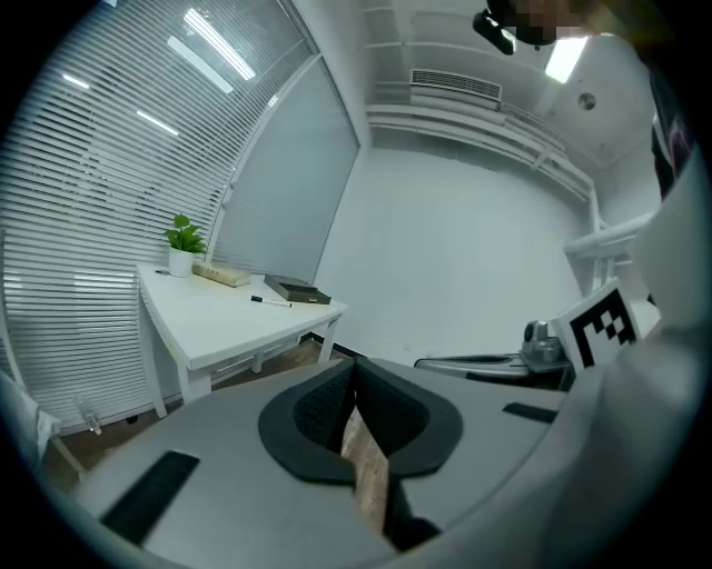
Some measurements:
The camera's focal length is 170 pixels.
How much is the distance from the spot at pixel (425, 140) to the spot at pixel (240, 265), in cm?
249 centimetres
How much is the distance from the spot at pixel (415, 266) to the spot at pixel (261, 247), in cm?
137 centimetres
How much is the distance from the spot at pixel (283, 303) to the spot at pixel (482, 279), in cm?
181 centimetres
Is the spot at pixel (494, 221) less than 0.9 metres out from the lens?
no
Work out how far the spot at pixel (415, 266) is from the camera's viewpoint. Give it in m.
1.63 metres
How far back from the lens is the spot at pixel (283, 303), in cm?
57 centimetres
